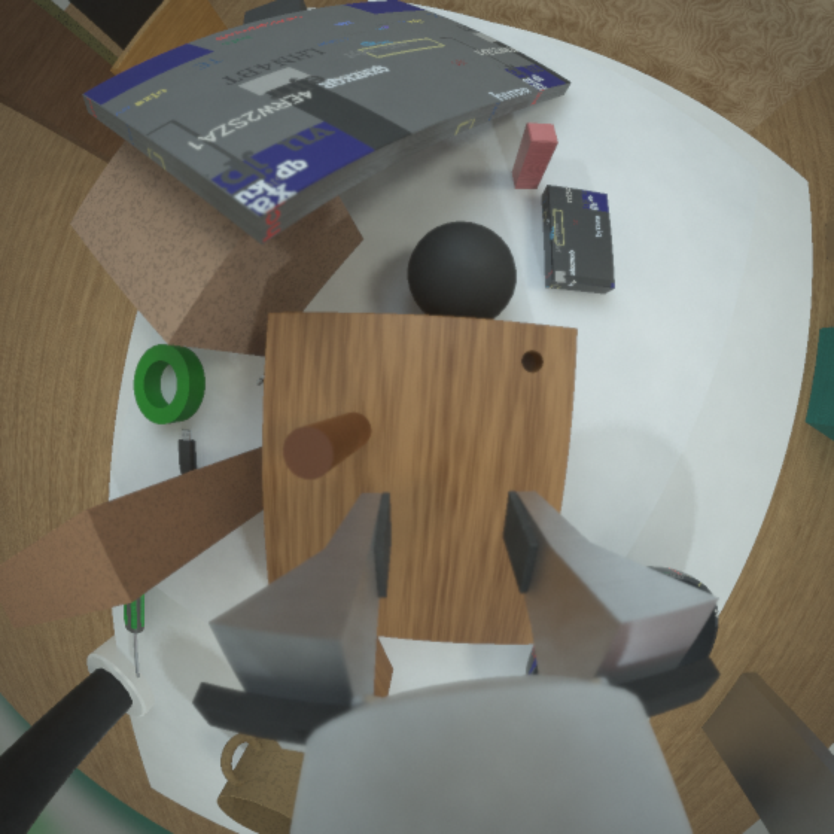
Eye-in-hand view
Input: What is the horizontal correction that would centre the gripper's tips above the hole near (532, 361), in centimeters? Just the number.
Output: 6.1
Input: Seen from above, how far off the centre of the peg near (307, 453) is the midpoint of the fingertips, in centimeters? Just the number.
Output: 4.5
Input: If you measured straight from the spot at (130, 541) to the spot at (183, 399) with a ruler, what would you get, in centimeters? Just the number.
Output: 13.4
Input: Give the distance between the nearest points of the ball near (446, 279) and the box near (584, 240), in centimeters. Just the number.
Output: 2.4
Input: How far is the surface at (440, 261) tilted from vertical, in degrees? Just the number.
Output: 66
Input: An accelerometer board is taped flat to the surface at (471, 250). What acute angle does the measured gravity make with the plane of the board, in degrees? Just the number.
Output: 80
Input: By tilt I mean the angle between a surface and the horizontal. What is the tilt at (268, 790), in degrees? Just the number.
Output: 90
